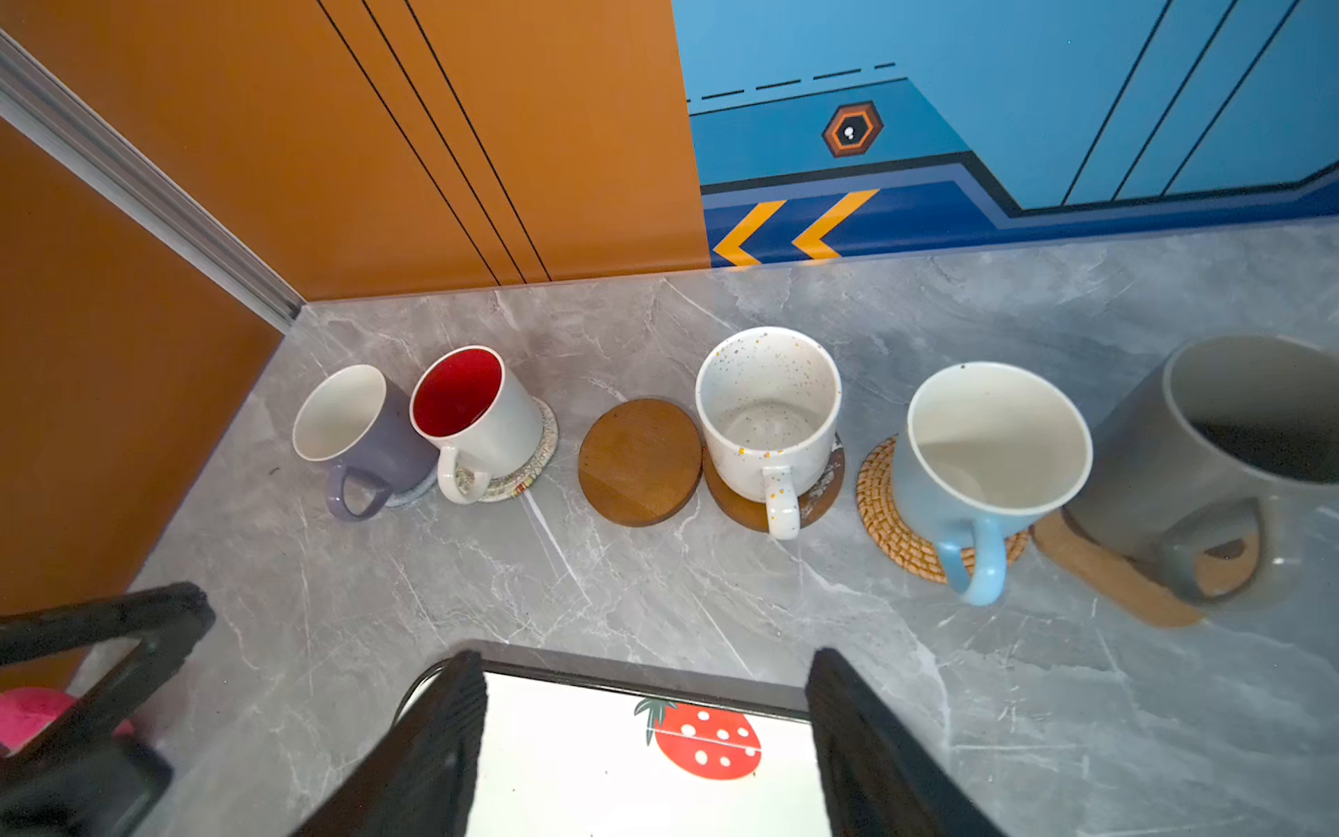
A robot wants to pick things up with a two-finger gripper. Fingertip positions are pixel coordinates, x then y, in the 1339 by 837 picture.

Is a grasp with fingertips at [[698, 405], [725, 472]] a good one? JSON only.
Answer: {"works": false, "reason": "finger_hits_object"}

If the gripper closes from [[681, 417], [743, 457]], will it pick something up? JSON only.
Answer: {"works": false, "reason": "finger_hits_object"}

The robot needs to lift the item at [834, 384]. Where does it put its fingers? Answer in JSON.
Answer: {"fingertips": [[690, 439], [813, 508]]}

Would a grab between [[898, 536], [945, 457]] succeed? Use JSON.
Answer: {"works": true}

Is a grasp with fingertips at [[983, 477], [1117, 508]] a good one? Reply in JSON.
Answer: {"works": true}

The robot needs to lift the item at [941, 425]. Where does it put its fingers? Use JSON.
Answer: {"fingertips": [[888, 432], [1055, 528]]}

